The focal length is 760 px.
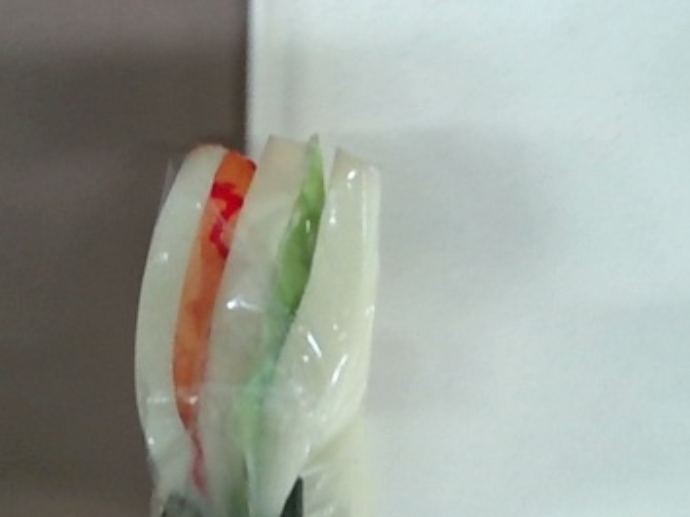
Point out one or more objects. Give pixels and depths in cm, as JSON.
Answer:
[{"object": "sandwich", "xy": [264, 332], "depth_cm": 15.8}, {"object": "cream tray", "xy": [646, 256], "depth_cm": 24.7}]

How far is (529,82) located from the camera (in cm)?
23.1

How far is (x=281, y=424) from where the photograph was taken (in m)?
0.150

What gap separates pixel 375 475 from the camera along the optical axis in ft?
0.896

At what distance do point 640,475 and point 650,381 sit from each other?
3.7 cm

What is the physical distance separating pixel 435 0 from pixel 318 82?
4.2 centimetres

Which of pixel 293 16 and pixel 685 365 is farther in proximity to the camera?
pixel 685 365

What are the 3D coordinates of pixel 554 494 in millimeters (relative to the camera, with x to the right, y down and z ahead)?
(75, 85, 274)

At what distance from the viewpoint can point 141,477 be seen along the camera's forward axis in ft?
0.903

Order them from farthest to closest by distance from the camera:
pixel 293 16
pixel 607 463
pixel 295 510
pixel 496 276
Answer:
pixel 607 463
pixel 496 276
pixel 293 16
pixel 295 510

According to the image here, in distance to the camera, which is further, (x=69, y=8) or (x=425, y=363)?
(x=425, y=363)

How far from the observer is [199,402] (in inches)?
5.87

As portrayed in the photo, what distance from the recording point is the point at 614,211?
0.796 ft

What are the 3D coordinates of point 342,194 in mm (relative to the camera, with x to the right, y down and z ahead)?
(-1, -16, 190)

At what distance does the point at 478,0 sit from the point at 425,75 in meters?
0.026

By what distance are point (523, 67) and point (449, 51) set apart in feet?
0.076

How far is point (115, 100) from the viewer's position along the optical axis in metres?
0.234

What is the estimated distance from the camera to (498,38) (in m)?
0.227
